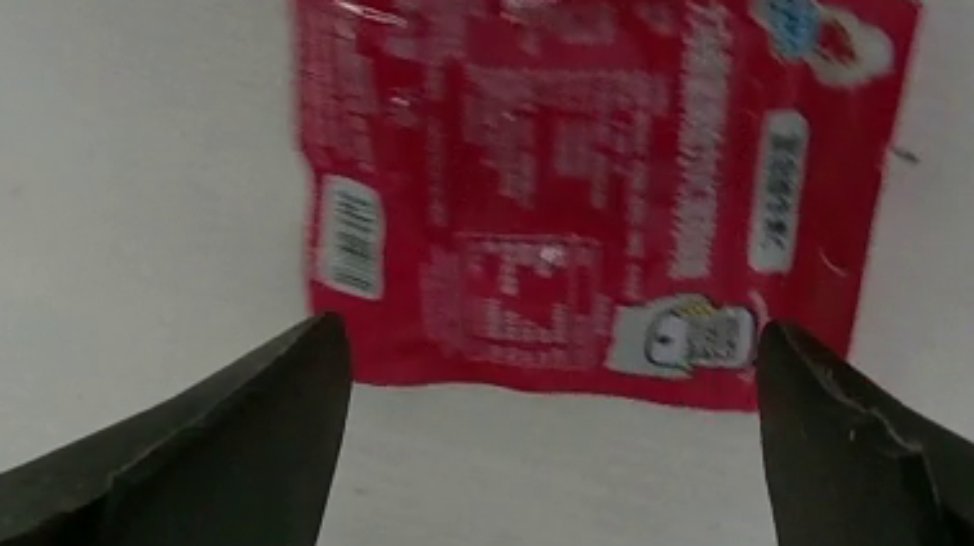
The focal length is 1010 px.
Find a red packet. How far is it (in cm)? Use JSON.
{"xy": [583, 176], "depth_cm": 17.5}
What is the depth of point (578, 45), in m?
0.165
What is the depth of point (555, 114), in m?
0.170
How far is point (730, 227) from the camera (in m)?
0.179
